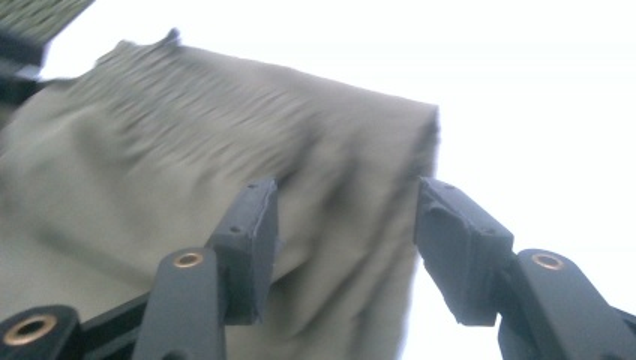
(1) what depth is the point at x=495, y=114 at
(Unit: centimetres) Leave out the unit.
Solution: 20.4
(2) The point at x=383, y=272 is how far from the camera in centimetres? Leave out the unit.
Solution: 16.8
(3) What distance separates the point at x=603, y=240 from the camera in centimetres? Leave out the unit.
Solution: 16.0
